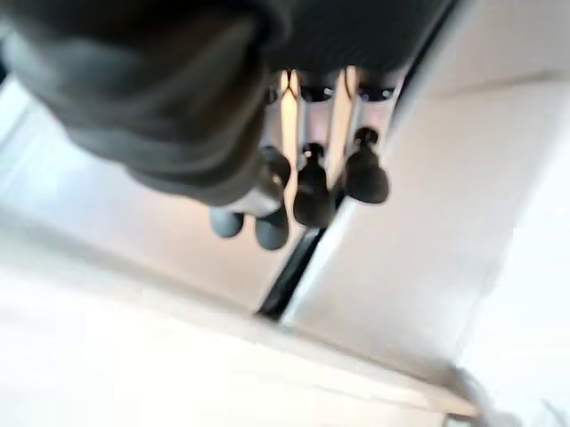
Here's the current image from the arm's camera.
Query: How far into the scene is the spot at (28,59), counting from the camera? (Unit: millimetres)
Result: 43mm.
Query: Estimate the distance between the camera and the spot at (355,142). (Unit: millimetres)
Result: 121mm.
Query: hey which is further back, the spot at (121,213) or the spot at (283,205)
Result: The spot at (121,213).
